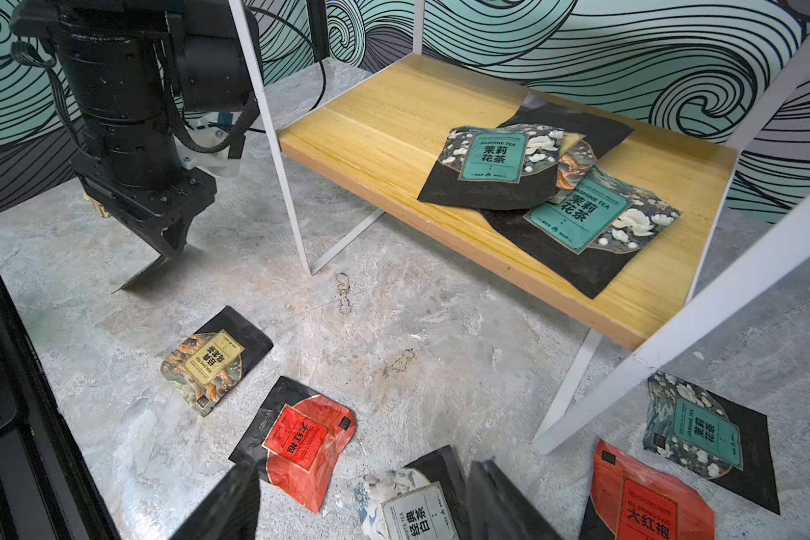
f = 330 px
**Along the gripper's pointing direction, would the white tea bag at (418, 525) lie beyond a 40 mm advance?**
yes

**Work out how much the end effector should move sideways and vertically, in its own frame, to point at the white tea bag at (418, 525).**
4.5 cm right, 16.9 cm down

